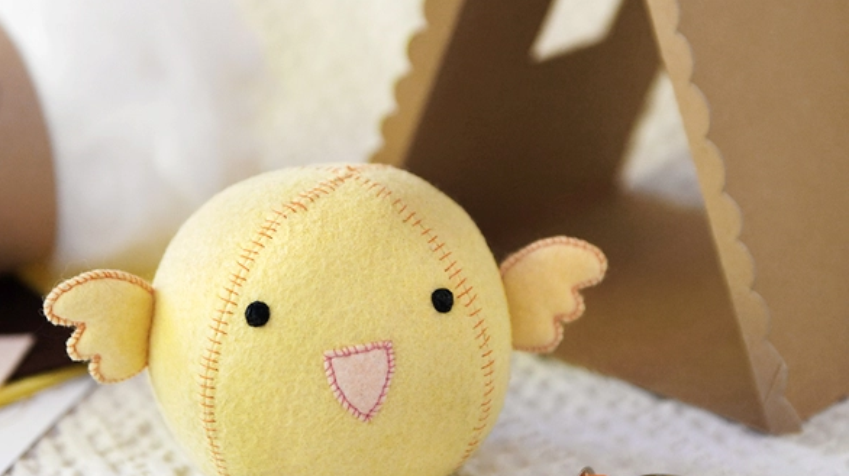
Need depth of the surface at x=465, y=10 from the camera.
Roughly 608 mm.
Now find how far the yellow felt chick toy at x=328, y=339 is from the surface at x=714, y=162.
Roughly 130 mm.
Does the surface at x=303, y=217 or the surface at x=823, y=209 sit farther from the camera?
The surface at x=823, y=209 is the more distant one.
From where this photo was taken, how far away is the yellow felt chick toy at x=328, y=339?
That's 494 mm.
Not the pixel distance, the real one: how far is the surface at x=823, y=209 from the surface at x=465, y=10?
roughly 120 mm
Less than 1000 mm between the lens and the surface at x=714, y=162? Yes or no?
Yes.
